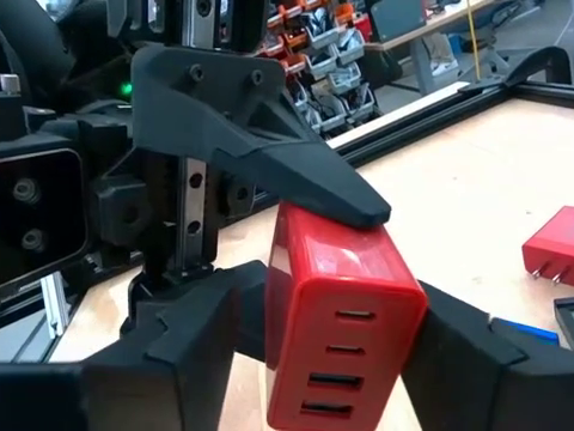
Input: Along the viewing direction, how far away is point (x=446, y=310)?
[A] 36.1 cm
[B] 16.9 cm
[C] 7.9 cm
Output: C
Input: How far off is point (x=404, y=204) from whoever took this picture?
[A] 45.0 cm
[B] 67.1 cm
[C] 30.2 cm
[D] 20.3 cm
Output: A
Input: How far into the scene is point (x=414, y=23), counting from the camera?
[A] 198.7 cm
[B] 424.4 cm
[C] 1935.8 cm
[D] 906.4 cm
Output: A
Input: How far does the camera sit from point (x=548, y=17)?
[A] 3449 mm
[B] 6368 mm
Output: A
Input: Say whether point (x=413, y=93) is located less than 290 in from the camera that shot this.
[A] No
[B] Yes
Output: B
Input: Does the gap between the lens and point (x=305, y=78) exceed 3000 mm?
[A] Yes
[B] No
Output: B
